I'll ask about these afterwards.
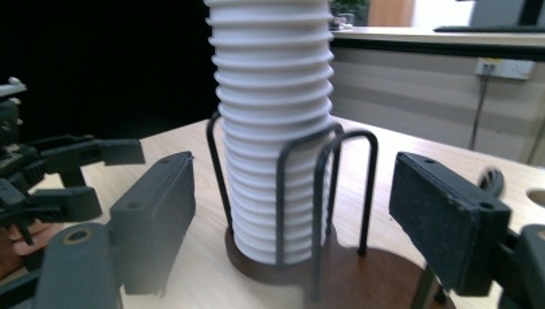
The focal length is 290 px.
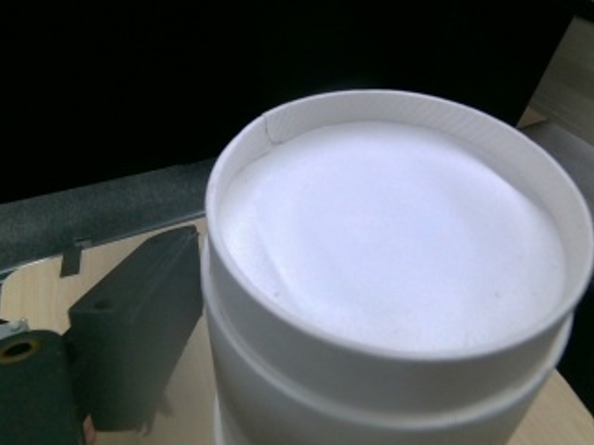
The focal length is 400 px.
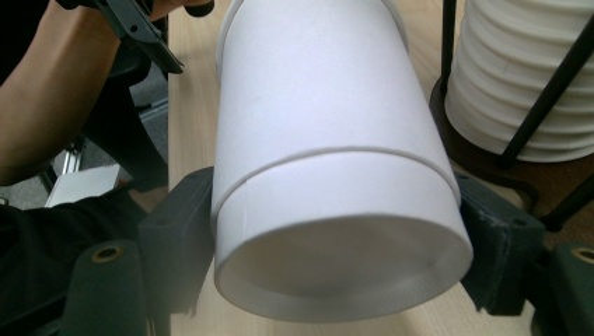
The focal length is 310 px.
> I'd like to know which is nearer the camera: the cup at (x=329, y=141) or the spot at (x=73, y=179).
In the depth comparison of the cup at (x=329, y=141) and the spot at (x=73, y=179), the closer one is the cup at (x=329, y=141).
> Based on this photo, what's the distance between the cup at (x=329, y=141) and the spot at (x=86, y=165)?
The direct distance between the cup at (x=329, y=141) and the spot at (x=86, y=165) works out to 134.3 centimetres.
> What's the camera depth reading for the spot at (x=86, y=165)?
From where the picture was taken, the spot at (x=86, y=165) is about 113.6 centimetres away.
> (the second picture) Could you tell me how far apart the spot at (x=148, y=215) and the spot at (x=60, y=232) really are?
The straight-line distance between the spot at (x=148, y=215) and the spot at (x=60, y=232) is 29.7 centimetres.
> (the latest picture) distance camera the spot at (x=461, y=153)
The estimated depth of the spot at (x=461, y=153) from the camera is 18.1 centimetres.
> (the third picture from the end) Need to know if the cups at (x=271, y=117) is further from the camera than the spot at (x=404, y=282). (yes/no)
No.
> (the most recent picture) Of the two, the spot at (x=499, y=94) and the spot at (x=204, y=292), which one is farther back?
Measured from the camera, the farther of the spot at (x=499, y=94) and the spot at (x=204, y=292) is the spot at (x=204, y=292).
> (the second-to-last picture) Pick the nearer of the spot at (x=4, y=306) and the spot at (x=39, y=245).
Measured from the camera, the closer of the spot at (x=4, y=306) and the spot at (x=39, y=245) is the spot at (x=4, y=306).
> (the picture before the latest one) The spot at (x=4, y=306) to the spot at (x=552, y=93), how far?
A string stretched from the spot at (x=4, y=306) to the spot at (x=552, y=93) would measure 168.4 centimetres.
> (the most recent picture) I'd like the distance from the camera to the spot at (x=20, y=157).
The distance from the camera to the spot at (x=20, y=157) is 27.5 centimetres.
